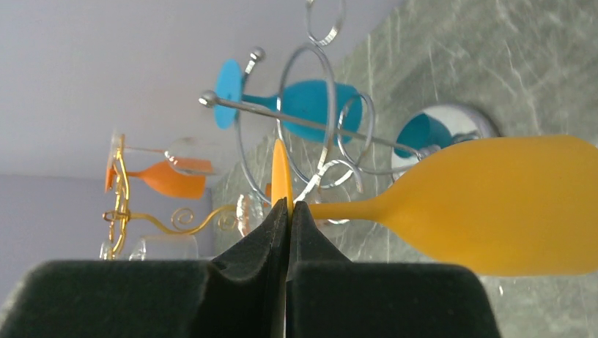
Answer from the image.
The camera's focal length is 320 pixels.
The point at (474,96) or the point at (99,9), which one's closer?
The point at (474,96).
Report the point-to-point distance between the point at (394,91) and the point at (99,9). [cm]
44 cm.
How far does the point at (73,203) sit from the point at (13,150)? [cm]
21 cm.
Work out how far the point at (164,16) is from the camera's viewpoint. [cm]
47 cm.
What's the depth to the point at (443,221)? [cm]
14 cm.
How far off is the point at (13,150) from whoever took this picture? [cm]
75 cm.
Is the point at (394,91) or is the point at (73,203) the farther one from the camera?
The point at (73,203).
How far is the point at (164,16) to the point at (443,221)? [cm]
49 cm.
